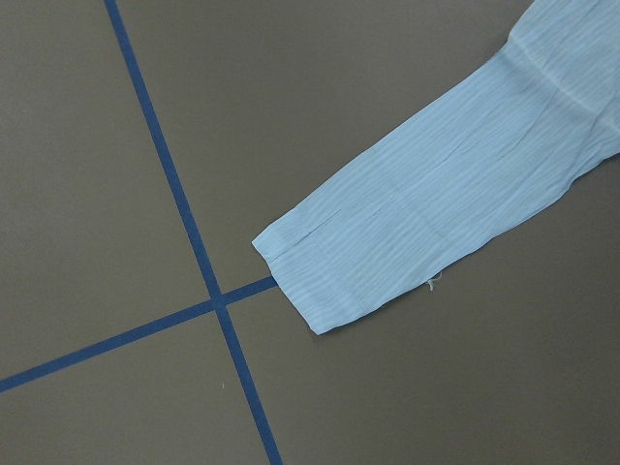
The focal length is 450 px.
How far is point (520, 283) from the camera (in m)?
0.388
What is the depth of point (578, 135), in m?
0.396
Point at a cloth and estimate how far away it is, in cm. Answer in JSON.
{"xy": [500, 145], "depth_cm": 39.8}
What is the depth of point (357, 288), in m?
0.387
